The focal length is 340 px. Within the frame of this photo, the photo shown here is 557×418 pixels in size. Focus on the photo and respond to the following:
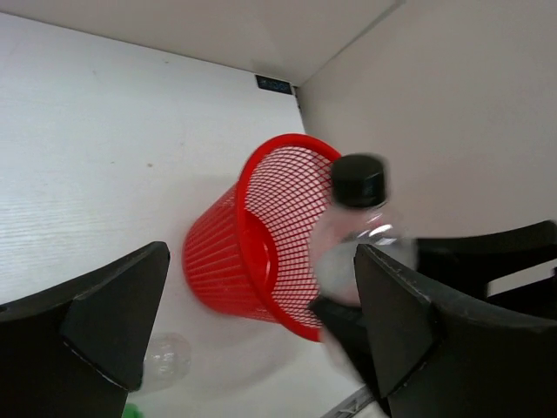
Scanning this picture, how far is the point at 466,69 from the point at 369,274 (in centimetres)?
58.9

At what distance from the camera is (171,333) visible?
482mm

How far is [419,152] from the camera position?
2.131 feet

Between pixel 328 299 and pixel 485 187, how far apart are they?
49.4 cm

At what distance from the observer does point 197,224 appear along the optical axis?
1.635ft

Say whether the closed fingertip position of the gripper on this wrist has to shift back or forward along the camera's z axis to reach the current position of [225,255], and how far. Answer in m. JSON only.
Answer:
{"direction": "forward", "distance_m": 0.242}

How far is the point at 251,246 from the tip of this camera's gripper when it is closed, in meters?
0.45

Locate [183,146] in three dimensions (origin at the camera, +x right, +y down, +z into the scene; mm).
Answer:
(-150, -111, 579)

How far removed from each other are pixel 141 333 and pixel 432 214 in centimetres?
62.9

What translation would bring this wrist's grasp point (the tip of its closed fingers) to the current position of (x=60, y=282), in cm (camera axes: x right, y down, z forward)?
(-25.3, 6.9, 26.5)

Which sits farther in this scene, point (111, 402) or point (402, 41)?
point (402, 41)

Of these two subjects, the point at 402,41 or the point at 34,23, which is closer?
the point at 34,23

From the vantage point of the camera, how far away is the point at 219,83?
67.2cm

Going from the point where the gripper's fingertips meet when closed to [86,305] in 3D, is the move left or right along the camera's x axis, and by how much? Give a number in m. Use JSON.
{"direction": "left", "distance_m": 0.042}

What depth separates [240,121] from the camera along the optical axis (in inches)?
26.79

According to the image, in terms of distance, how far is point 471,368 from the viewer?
6.2cm

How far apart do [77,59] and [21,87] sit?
94mm

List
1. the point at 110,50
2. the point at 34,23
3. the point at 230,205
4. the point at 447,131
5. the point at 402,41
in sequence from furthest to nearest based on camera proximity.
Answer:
the point at 402,41 > the point at 447,131 > the point at 110,50 > the point at 34,23 > the point at 230,205

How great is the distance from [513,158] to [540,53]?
0.15 metres

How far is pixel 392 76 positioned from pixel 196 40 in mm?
382

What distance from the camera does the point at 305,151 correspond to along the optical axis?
473mm

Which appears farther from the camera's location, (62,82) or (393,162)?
(393,162)

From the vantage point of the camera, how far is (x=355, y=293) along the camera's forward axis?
0.20 metres

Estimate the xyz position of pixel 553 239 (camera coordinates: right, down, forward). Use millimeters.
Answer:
(157, 15, 189)

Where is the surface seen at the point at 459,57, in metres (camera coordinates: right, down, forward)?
(0.319, -0.263, 0.573)

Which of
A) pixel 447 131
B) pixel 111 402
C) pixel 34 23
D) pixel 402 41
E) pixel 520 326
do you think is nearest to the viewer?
pixel 520 326

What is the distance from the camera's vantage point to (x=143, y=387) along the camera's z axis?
44.0 cm
